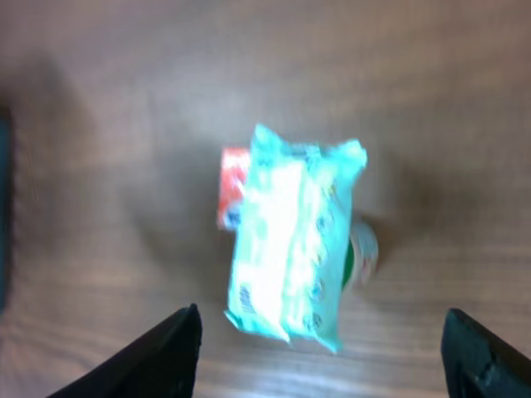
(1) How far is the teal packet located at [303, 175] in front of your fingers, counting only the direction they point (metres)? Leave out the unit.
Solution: 0.123
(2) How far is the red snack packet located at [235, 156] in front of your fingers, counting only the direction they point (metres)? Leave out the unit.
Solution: 0.250
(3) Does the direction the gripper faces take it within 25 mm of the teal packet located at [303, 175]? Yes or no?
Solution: yes
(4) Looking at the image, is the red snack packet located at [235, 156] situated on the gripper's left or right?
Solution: left
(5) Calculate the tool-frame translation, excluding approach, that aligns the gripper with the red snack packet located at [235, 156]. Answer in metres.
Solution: left: 0.079, then down: 0.044
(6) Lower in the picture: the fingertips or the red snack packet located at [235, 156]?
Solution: the fingertips
